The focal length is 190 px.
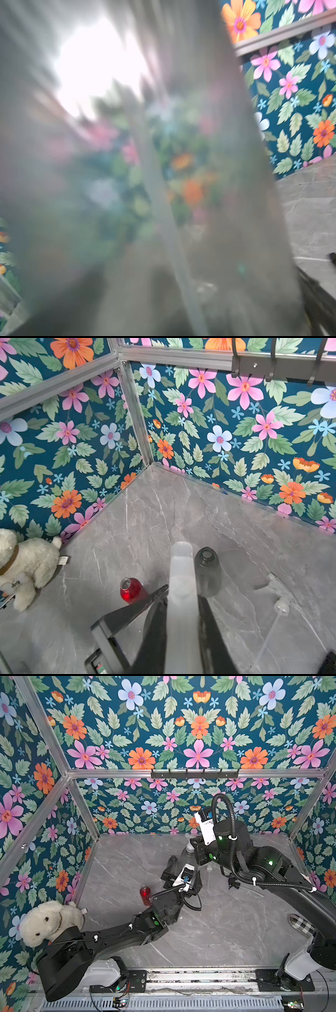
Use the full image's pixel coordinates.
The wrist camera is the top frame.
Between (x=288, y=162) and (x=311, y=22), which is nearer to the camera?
(x=311, y=22)

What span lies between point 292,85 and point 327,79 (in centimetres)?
12.7

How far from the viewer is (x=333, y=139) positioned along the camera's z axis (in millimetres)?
588

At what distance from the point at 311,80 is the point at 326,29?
0.419 feet

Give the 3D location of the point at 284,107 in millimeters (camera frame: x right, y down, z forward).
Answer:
(368, -179, 546)

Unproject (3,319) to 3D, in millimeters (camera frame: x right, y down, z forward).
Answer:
(-414, 366, 548)

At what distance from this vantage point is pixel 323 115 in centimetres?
56.0

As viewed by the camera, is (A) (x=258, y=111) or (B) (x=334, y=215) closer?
(B) (x=334, y=215)

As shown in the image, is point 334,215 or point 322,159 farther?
point 322,159

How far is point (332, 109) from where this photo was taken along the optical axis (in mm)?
555

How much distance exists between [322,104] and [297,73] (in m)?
0.143

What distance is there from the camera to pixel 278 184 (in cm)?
58.1

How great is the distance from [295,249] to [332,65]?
1.775 feet

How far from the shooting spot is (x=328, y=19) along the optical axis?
1.486ft

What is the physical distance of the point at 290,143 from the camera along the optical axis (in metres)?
0.583

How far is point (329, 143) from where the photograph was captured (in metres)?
0.591

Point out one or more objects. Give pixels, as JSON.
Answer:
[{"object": "smoky grey bottle", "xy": [125, 189]}]

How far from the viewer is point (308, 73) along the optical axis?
519mm
